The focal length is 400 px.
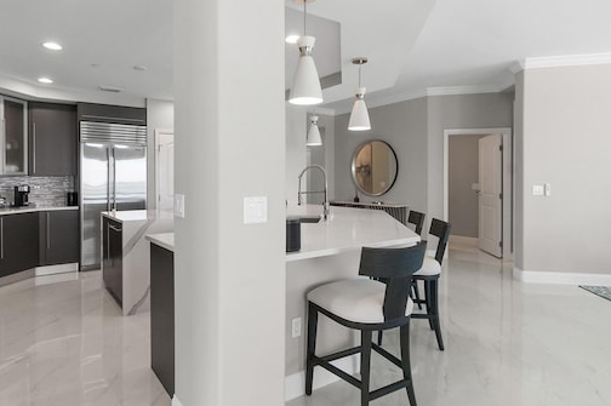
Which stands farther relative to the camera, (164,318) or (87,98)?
(87,98)

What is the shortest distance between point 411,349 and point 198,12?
8.49ft

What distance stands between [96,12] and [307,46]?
1723mm

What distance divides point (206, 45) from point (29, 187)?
4927 millimetres

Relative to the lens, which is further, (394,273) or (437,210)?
(437,210)

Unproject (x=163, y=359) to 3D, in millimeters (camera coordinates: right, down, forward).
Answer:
(-860, 937, 2381)

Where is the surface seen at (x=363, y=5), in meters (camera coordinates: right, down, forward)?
(0.35, -1.21, 2.41)

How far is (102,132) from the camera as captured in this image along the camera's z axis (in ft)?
17.4

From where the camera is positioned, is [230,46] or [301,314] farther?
[301,314]

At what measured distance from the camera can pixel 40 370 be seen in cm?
251

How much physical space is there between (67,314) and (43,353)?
866 mm

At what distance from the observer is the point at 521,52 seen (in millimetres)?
4490

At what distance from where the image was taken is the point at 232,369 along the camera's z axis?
5.36 ft

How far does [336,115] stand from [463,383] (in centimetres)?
603

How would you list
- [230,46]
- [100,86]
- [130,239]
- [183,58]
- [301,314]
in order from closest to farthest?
1. [230,46]
2. [183,58]
3. [301,314]
4. [130,239]
5. [100,86]

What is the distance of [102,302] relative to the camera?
3903 millimetres

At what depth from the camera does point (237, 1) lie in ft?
5.07

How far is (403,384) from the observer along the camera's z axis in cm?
204

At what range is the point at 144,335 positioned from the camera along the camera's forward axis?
3.11m

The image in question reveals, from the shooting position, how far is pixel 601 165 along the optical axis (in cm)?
473

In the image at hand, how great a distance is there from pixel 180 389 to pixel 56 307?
8.30 feet

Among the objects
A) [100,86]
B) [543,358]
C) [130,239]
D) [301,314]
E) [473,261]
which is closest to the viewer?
[301,314]

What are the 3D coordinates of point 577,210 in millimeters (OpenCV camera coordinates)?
(3119, 74, 4823)
